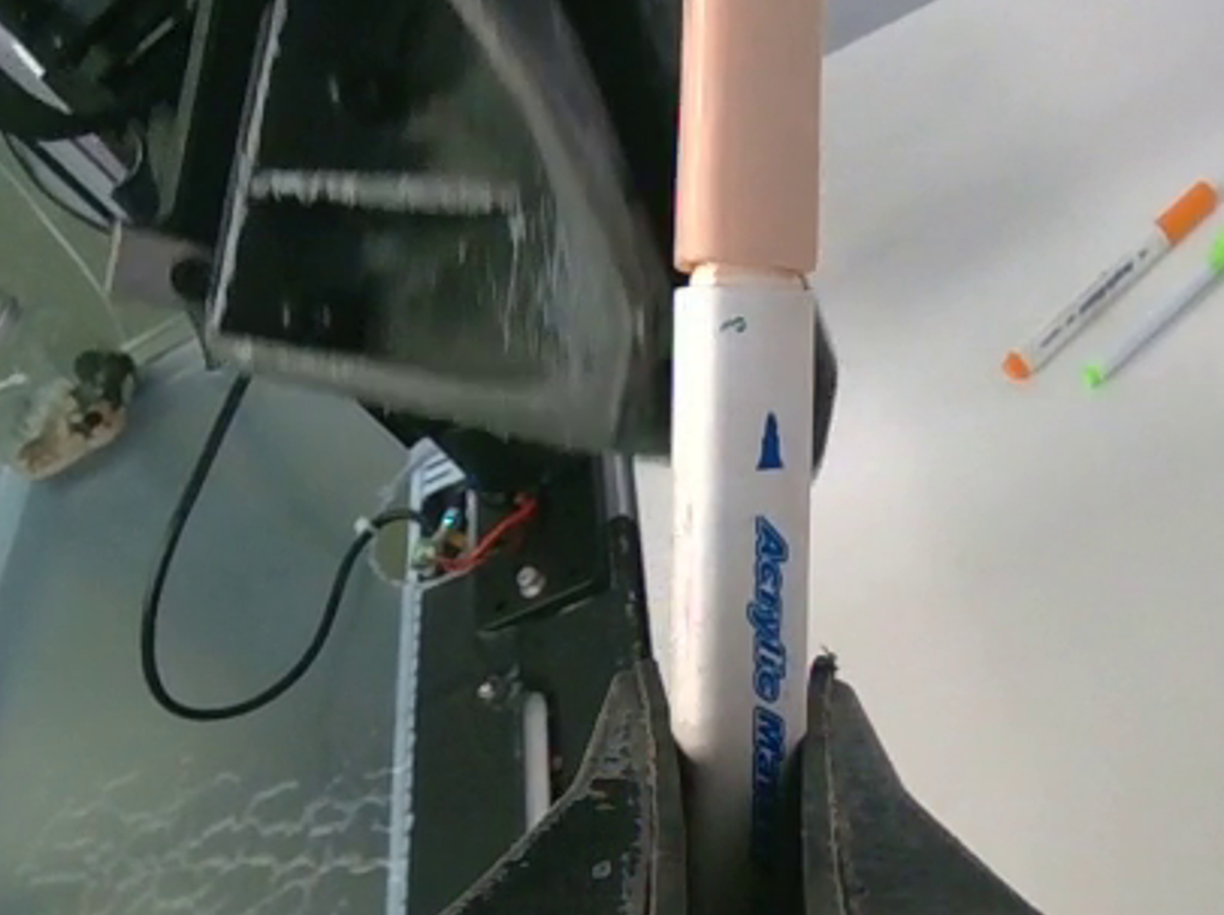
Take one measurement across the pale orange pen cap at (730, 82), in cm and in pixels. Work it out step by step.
Physical span ≈ 1.2 cm
Endpoints: (680, 81), (819, 85)
Apparent span = √((819 - 680)² + (85 - 81)²) = 139 px
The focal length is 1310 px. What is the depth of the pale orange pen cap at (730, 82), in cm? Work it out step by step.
Distance = focal length × physical span / apparent span = 1310 × 1.2 / 139 = 11.3 cm
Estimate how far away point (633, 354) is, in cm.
11.9
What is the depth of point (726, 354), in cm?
11.0
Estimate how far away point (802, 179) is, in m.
0.111
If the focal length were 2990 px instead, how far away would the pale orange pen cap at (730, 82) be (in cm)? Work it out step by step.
Distance = focal length × physical span / apparent span = 2990 × 1.2 / 139 = 25.8 cm
